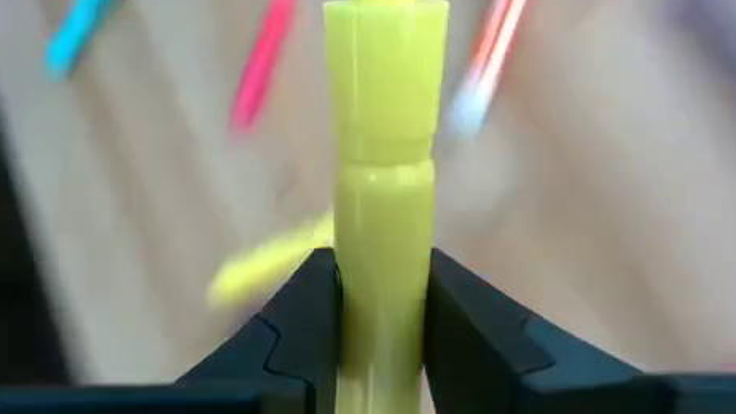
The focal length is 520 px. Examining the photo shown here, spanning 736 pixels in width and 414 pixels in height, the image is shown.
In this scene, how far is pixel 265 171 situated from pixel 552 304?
0.559ft

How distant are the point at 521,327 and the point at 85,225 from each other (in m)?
0.337

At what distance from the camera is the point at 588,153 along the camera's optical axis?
0.842ft

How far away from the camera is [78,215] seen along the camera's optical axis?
1.111ft

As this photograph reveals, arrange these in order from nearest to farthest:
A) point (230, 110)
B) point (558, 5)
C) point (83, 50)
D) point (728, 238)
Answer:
point (728, 238) < point (558, 5) < point (230, 110) < point (83, 50)

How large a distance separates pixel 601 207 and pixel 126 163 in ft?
0.921

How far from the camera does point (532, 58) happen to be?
0.264 meters

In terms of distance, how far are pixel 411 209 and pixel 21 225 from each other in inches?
14.39

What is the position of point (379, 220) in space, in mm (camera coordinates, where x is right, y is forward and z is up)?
(2, 87, -2)

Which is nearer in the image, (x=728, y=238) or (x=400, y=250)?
(x=400, y=250)

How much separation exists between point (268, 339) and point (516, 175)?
0.220m

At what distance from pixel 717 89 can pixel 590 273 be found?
0.101 m

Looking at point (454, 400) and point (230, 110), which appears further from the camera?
point (230, 110)

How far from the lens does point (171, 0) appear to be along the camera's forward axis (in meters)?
0.323

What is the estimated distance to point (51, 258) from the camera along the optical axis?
34.4cm

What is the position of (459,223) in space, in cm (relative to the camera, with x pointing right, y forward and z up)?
(4.7, 27.2, -0.8)

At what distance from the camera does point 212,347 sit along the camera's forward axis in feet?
1.016

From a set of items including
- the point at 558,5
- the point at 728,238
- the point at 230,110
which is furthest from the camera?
the point at 230,110

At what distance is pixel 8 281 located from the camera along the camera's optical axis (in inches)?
13.89

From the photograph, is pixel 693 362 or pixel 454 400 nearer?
pixel 454 400

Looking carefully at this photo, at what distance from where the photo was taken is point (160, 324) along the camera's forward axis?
0.319m

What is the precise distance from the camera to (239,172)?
1.008ft

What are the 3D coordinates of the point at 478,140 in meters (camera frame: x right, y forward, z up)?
(0.057, 0.270, 0.034)
